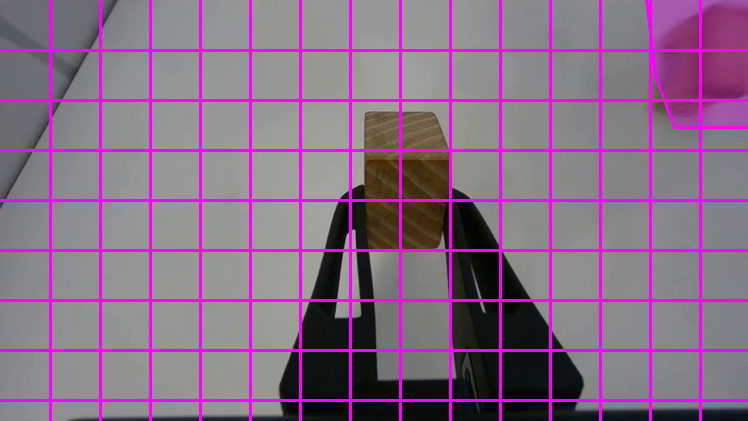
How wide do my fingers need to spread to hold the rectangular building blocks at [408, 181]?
2.6 cm
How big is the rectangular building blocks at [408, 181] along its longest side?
4.7 cm
